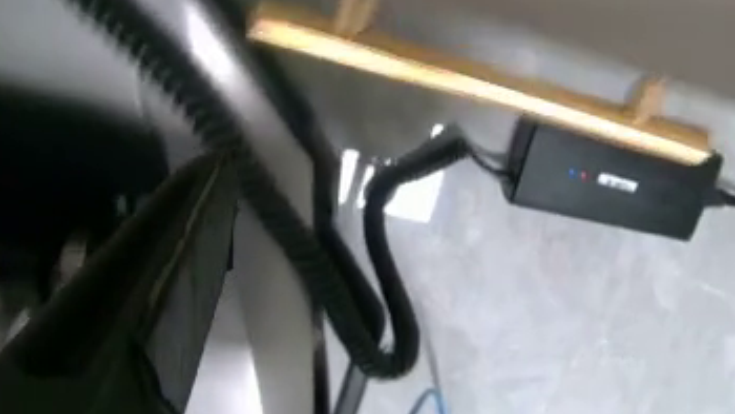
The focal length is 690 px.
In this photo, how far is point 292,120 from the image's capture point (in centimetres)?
42.9

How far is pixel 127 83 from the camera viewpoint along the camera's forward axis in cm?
39.7

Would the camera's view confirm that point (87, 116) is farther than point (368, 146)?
No

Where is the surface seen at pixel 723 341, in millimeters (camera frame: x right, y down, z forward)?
(453, 172, 830)

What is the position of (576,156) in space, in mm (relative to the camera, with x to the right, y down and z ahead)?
(210, -51, 668)

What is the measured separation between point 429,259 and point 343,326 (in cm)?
29.1

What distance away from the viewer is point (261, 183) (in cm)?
42.9

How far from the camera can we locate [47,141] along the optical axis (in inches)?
16.73

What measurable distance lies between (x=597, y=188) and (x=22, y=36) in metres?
0.522

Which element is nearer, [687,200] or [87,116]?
[87,116]

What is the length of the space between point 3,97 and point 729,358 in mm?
843

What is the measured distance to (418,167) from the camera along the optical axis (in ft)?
2.307

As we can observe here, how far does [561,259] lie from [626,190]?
11.7 cm

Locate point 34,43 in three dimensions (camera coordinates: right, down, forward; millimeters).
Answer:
(-178, -89, 392)

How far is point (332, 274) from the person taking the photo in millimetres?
475

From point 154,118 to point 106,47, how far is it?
45 mm

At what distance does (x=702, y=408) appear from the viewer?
896mm

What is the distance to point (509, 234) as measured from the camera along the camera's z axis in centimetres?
74.6

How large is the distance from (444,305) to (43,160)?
1.604ft

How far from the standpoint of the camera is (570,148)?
664mm
